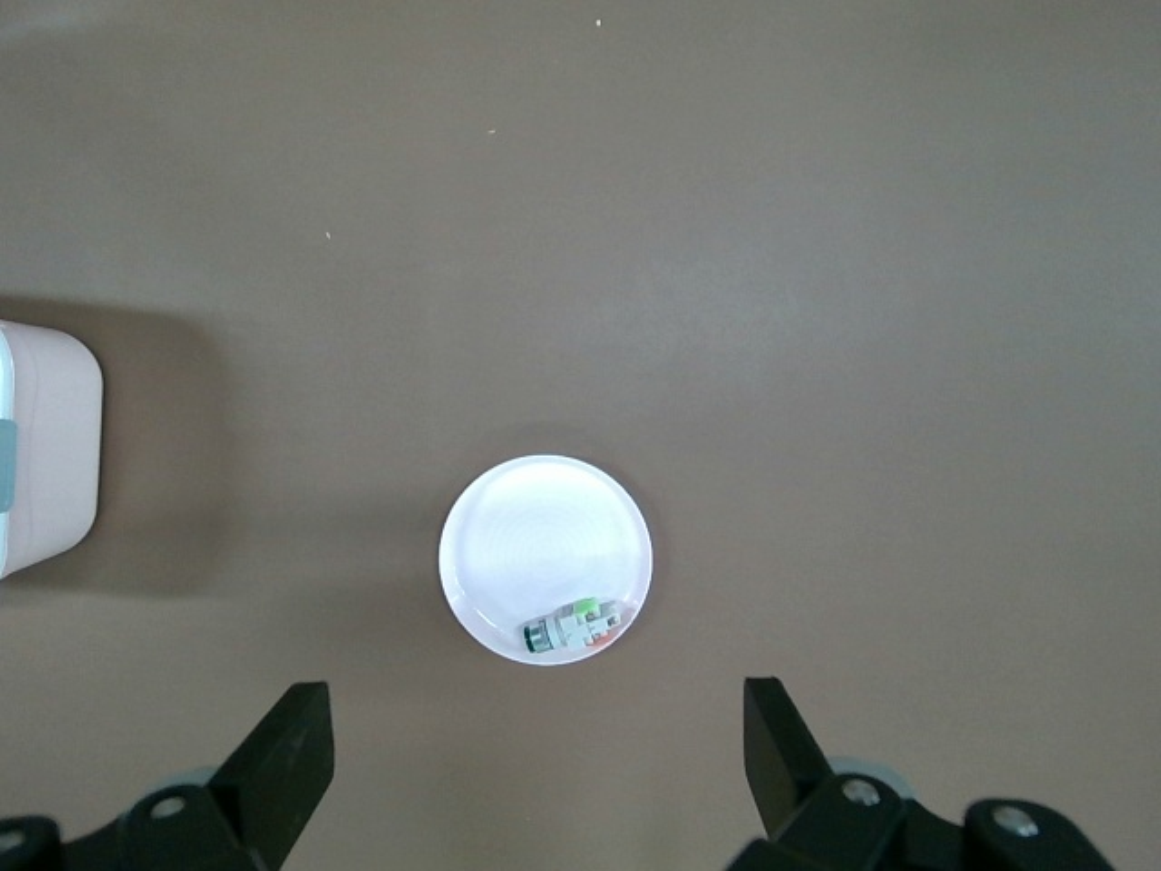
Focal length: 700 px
The width of the white plate at (546, 534) is 18.5 centimetres.
The white plate at (546, 534) appears at a camera distance of 62.1 centimetres.
